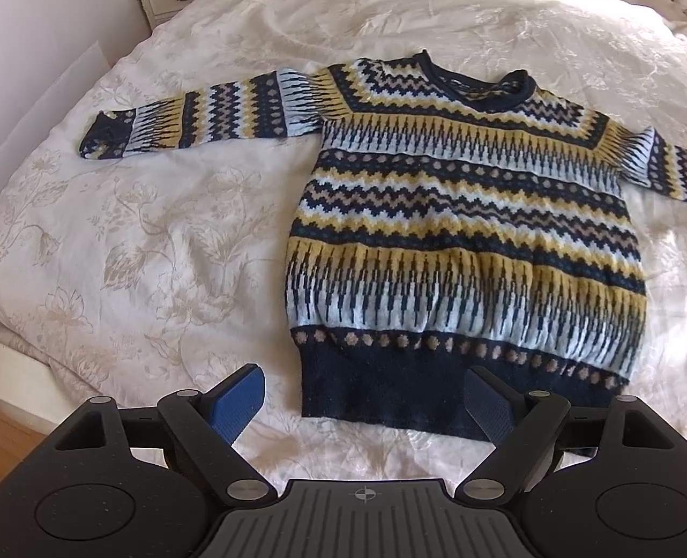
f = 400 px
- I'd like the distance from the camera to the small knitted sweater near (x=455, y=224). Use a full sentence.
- The distance from the camera to the small knitted sweater near (x=455, y=224) comes out to 0.383 m.
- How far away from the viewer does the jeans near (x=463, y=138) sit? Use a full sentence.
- I don't see any jeans in this image.
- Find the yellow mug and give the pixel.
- The camera can't see the yellow mug from here.
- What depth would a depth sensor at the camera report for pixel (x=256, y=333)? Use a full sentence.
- Seen from the camera, pixel (x=256, y=333) lies at a depth of 0.365 m.
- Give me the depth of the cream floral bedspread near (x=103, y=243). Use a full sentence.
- From where the picture was taken, the cream floral bedspread near (x=103, y=243) is about 0.379 m away.
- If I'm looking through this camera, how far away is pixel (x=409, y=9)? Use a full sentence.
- The z-distance from the camera to pixel (x=409, y=9) is 0.691 m.
